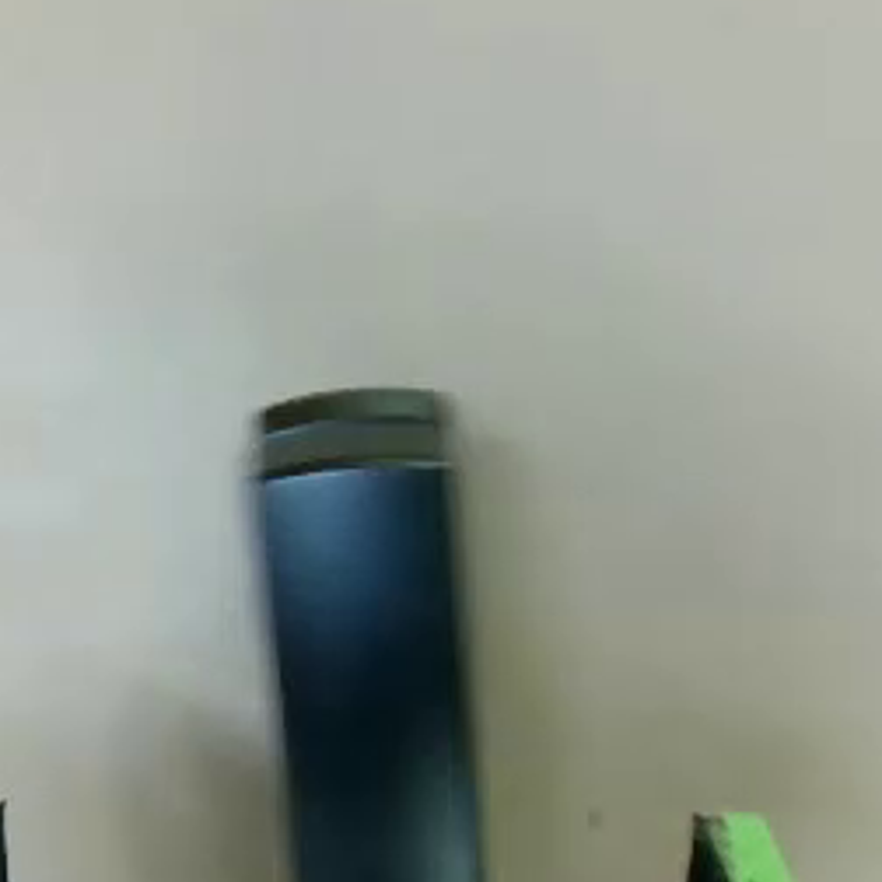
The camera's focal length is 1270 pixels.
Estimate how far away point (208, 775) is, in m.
0.222
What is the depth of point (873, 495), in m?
0.212
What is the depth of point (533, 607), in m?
0.216
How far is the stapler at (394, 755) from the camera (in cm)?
17.8
